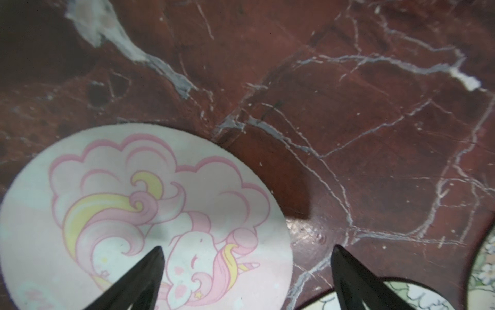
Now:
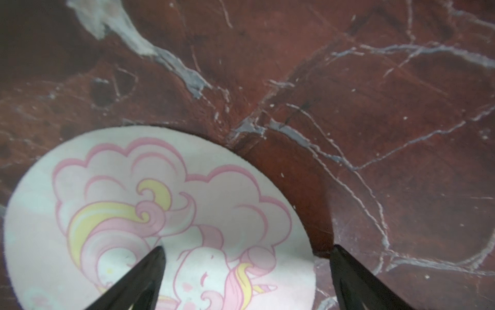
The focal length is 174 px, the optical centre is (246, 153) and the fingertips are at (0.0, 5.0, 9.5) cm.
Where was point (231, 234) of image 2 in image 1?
[217, 218]
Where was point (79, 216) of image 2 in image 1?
[75, 208]
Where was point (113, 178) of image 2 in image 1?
[108, 171]
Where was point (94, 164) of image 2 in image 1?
[90, 159]
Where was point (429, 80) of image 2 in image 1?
[374, 83]
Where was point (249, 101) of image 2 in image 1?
[231, 101]
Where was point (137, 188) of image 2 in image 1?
[131, 179]
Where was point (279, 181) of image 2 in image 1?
[258, 169]
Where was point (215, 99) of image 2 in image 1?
[201, 100]
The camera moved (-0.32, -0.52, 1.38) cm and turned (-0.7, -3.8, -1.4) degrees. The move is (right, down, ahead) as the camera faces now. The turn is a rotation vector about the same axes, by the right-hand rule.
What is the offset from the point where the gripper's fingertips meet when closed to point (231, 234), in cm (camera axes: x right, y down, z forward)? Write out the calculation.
Same point in image 1: (217, 218)
Lens distortion: small
With the camera's turn undone = (217, 218) rotated by (0.7, 3.8, 1.4) degrees = (227, 214)
Parallax in y = 214 - 234 = -20 px
Pixels from centre = 214 - 153 = 61 px
Depth = (focal length * move down - pixels from centre * move ahead) / parallax = (174 * (-0.52) - 61 * 1.38) / (-20) = (-90.48 - 84.18) / (-20) = -174.66 / (-20) = 8.7 cm
Right of the camera: about -0.8 cm
Down from the camera: about 3.8 cm
From the fingertips = (right, down, depth) - fingertips = (-0.8, 3.8, 8.7) - (0.0, 5.0, 9.5) = (-0.8, -1.2, -0.8) cm
Between the fingers? maybe
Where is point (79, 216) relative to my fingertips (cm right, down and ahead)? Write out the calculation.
Same point in image 1: (75, 208)
Lens distortion: small
With the camera's turn undone = (75, 208) rotated by (0.7, 3.8, 1.4) degrees = (96, 199)
Parallax in x = 96 - 79 = 17 px
Pixels from centre = 96 - 246 = -150 px
Depth = (focal length * move right - pixels from centre * move ahead) / parallax = (174 * (-0.32) - (-150) * 1.38) / 17 = (-55.68 - (-207)) / 17 = 151.32 / 17 = 8.9 cm
Right of the camera: about -8.6 cm
Down from the camera: about 3.0 cm
From the fingertips = (right, down, depth) - fingertips = (-8.6, 3.0, 8.9) - (0.0, 5.0, 9.5) = (-8.6, -2.0, -0.6) cm
Between the fingers? no
